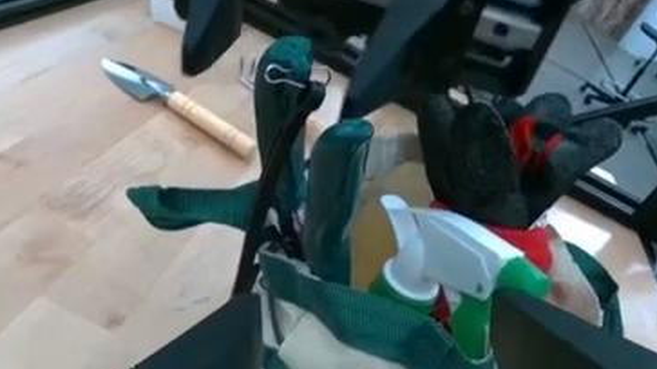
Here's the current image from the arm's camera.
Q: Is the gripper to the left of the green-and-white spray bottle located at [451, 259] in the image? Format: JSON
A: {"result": true}
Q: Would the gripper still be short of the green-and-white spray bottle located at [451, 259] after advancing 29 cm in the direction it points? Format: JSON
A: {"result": false}
